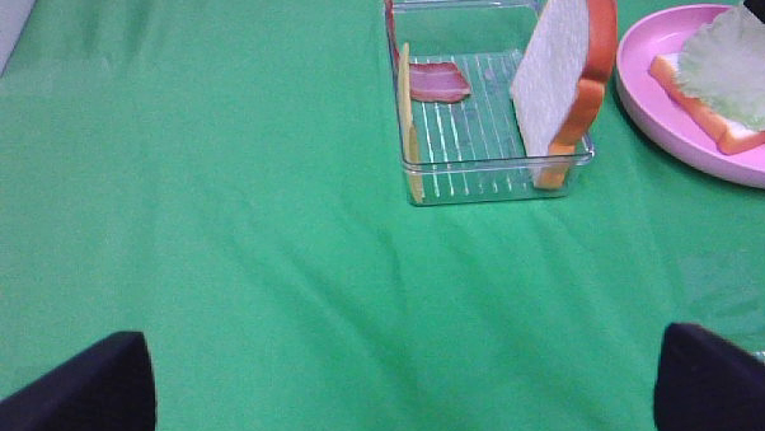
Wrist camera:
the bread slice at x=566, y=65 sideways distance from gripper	right by 11.2 centimetres
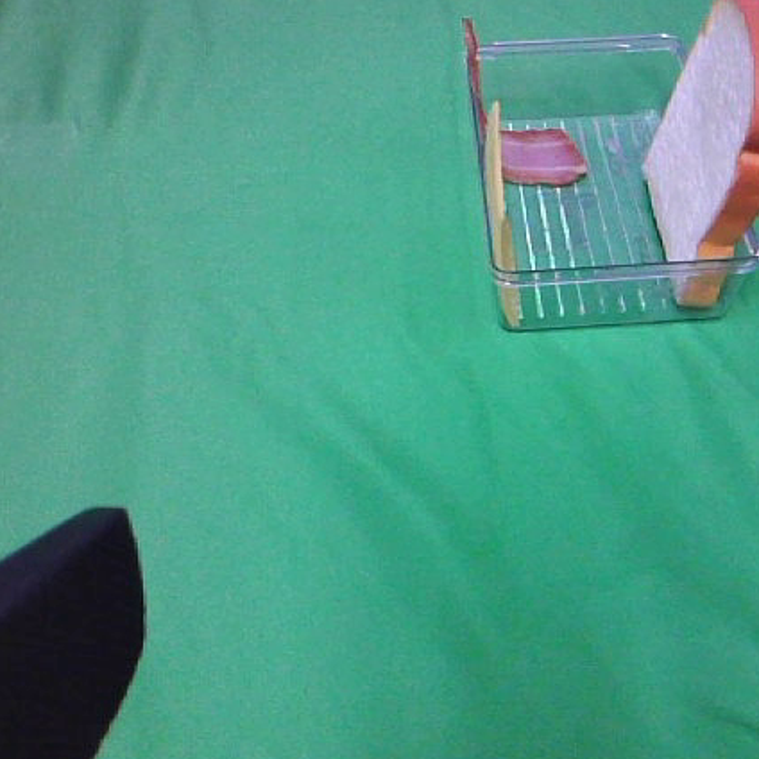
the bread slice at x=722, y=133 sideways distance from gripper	right by 11.2 centimetres
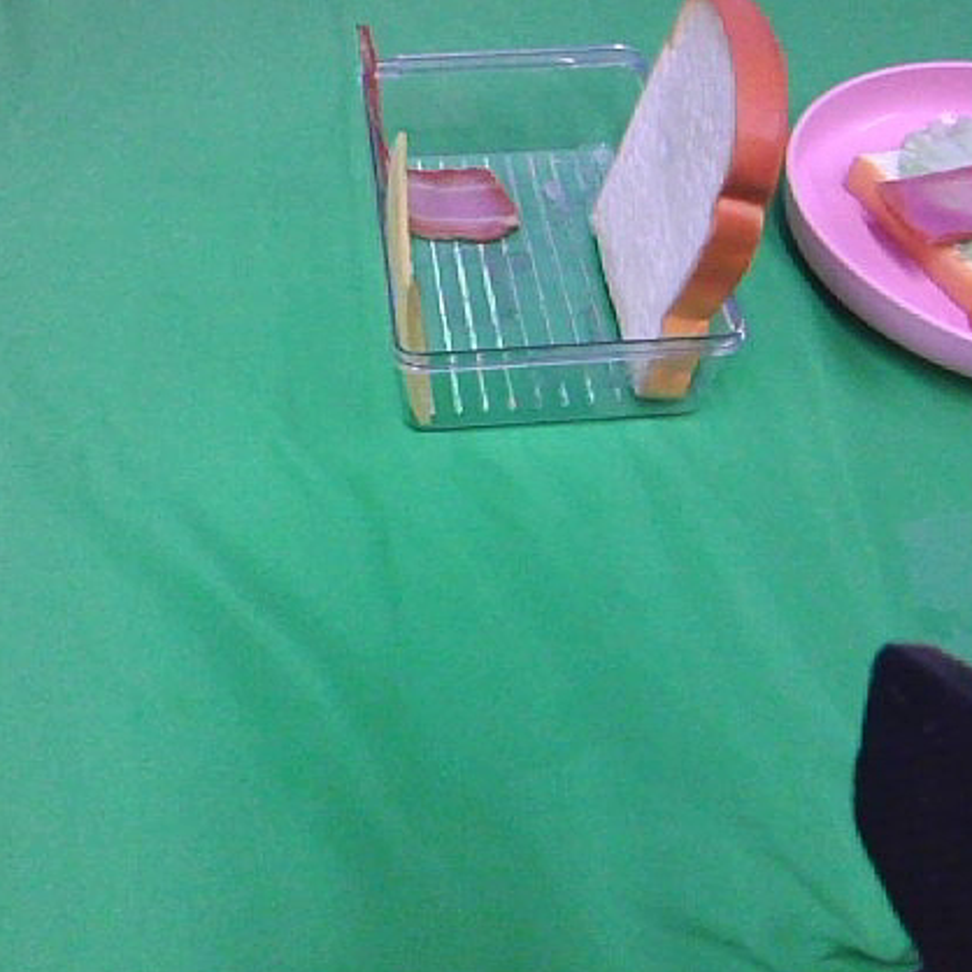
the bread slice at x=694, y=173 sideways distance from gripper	right by 11.2 centimetres
